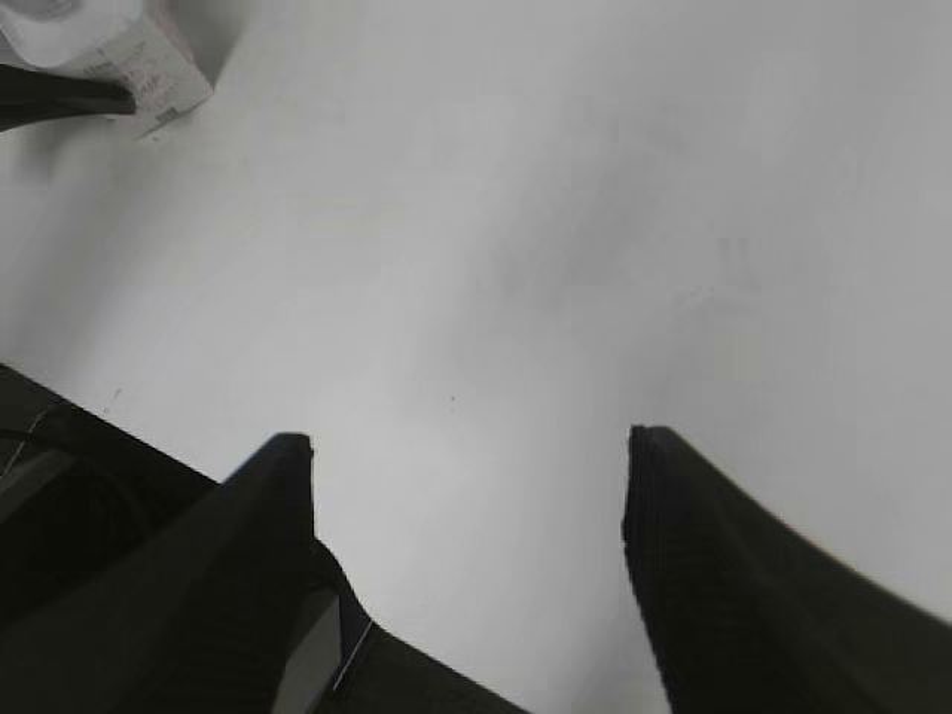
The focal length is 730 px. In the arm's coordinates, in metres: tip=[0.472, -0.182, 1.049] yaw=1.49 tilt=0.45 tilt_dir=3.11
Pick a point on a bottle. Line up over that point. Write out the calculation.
Bottle: pixel (112, 51)
Where the gripper would land: (476, 387)
Offset right in the image: about -0.155 m
Offset up in the image: about 0.150 m
Image right, in the arm's axes = (cos(yaw), sin(yaw)) = (cos(1.49), sin(1.49)) = (0.081, 0.997)
Image up, in the arm's axes = (-sin(yaw), cos(yaw)) = (-0.997, 0.081)
Move = offset right * image right + offset up * image up = -0.155 * (0.081, 0.997) + 0.150 * (-0.997, 0.081) = (-0.162, -0.142) m
Goal = tip + move = (0.472, -0.182) + (-0.162, -0.142) = (0.310, -0.324) m
Length of the move = sqrt((-0.162)^2 + (-0.142)^2) = 0.215 m
Lined up to begin with (within 0.02 m)? 0.215 >= 0.02, so no
